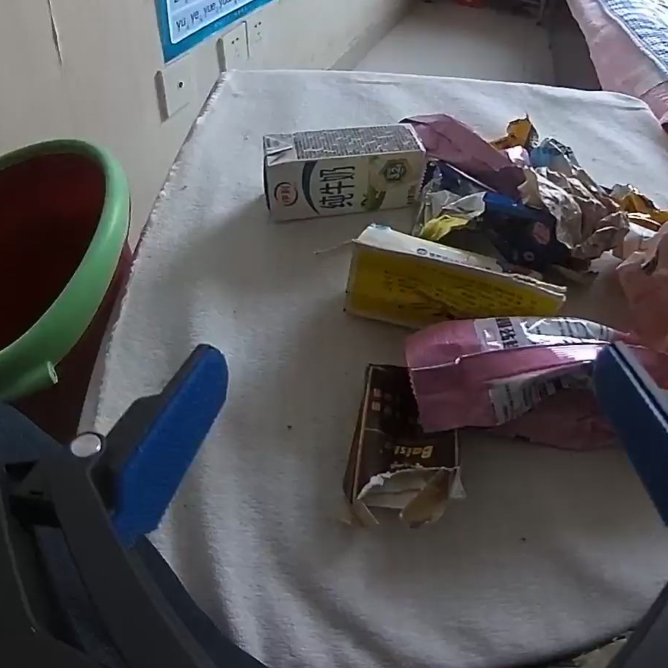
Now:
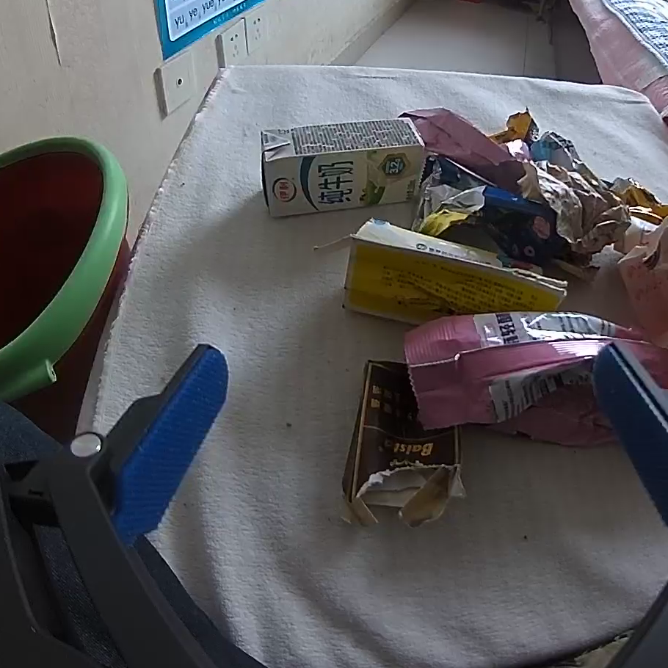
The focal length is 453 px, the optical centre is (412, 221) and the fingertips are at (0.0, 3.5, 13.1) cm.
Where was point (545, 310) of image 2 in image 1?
[545, 315]
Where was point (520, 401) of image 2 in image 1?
[519, 404]
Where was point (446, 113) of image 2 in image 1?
[447, 119]
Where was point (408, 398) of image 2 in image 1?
[409, 401]
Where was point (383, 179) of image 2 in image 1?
[384, 184]
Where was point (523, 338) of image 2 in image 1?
[523, 342]
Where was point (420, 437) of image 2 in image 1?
[421, 439]
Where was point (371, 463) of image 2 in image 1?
[371, 465]
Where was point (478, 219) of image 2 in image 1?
[478, 225]
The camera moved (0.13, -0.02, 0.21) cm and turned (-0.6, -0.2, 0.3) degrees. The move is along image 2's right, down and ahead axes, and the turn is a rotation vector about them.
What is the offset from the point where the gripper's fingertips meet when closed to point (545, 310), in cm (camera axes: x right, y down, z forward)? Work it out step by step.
Same point in image 1: (545, 315)
Lens distortion: small
With the camera's turn undone = (545, 315) rotated by (0.6, 0.2, -0.3) degrees = (547, 309)
Disparity in x = 547 - 545 = 2 px, too small to triangulate
Estimated depth ≈ 22.9 cm
Right of the camera ≈ 7.0 cm
Down from the camera ≈ 4.7 cm
Offset = (right, down, depth) - fingertips = (7.0, 4.7, 22.9) - (0.0, 3.5, 13.1) = (7.0, 1.2, 9.8) cm
Between the fingers? no
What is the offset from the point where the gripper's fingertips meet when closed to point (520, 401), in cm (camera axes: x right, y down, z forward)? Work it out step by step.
Same point in image 1: (519, 404)
Lens distortion: too large to triangulate
Estimated depth ≈ 19.7 cm
Right of the camera ≈ 5.1 cm
Down from the camera ≈ 8.5 cm
Offset = (right, down, depth) - fingertips = (5.1, 8.5, 19.7) - (0.0, 3.5, 13.1) = (5.1, 5.0, 6.6) cm
Between the fingers? no
